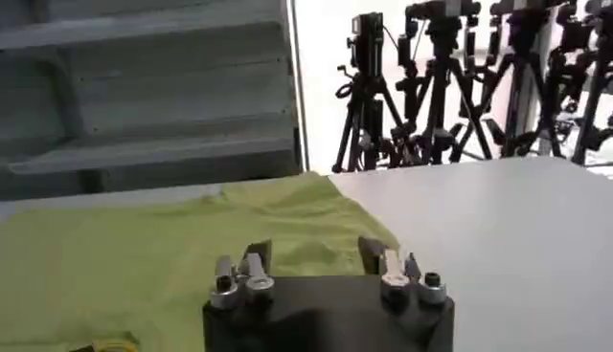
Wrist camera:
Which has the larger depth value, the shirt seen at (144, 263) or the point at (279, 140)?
The point at (279, 140), by depth.
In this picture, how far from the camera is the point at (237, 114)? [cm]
About 130.0 cm from the camera.
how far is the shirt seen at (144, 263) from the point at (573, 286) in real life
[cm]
roughly 38.3 cm
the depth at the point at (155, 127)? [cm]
I'd say 126.8 cm.
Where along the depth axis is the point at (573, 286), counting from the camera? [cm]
It's 24.5 cm away.
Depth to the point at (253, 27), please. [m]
Depth: 1.180 m.
